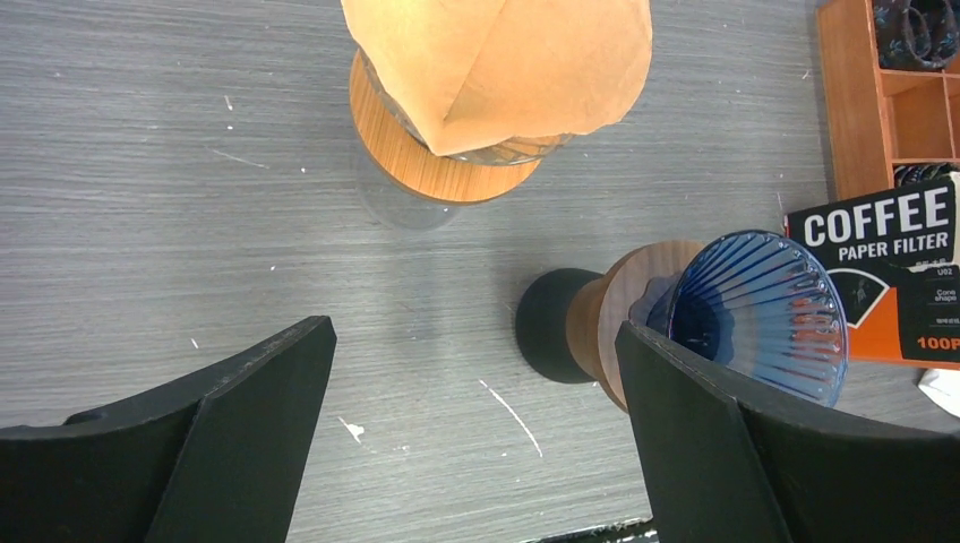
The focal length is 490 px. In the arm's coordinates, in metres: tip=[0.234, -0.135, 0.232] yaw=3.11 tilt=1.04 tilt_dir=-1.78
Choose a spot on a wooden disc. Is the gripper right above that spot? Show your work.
Wooden disc: at (445, 180)
Going straight down, the gripper lands at: (390, 338)
Offset right in the image ≈ 0.007 m
Offset up in the image ≈ 0.071 m
Image right, in the arm's axes = (cos(yaw), sin(yaw)) = (cos(3.11), sin(3.11)) = (-1.000, 0.032)
Image up, in the arm's axes = (-sin(yaw), cos(yaw)) = (-0.032, -1.000)
Move = offset right × image right + offset up × image up = 0.007 × (-1.000, 0.032) + 0.071 × (-0.032, -1.000) = (-0.009, -0.071) m
Goal = tip + move = (0.234, -0.135) + (-0.009, -0.071) = (0.225, -0.206) m
Distance to move = √((-0.009)² + (-0.071)²) = 0.072 m
Lined up (within 0.02 m)? 0.072 ≥ 0.02, so no
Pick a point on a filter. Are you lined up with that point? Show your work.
Filter: at (748, 310)
Going straight down, the gripper lands at: (390, 338)
Offset right in the image ≈ 0.162 m
Offset up in the image ≈ 0.012 m
Image right, in the arm's axes = (cos(yaw), sin(yaw)) = (cos(3.11), sin(3.11)) = (-1.000, 0.032)
Image up, in the arm's axes = (-sin(yaw), cos(yaw)) = (-0.032, -1.000)
Move = offset right × image right + offset up × image up = 0.162 × (-1.000, 0.032) + 0.012 × (-0.032, -1.000) = (-0.162, -0.007) m
Goal = tip + move = (0.234, -0.135) + (-0.162, -0.007) = (0.072, -0.142) m
Distance to move = √((-0.162)² + (-0.007)²) = 0.162 m
Lined up (within 0.02 m)? 0.162 ≥ 0.02, so no
